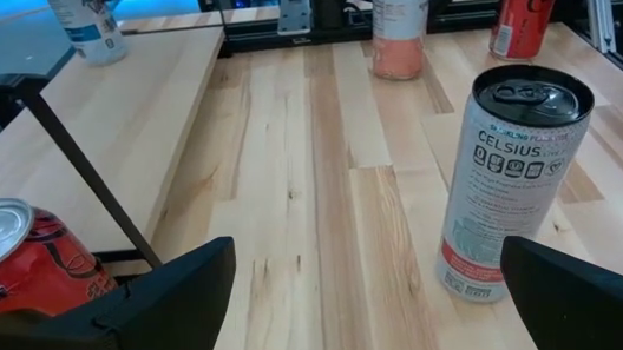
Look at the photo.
Measured from the camera, the closer of the canned beverage at <528, 103> and the white can at <83, 13> is the canned beverage.
The canned beverage at <528, 103> measures 5 centimeters across.
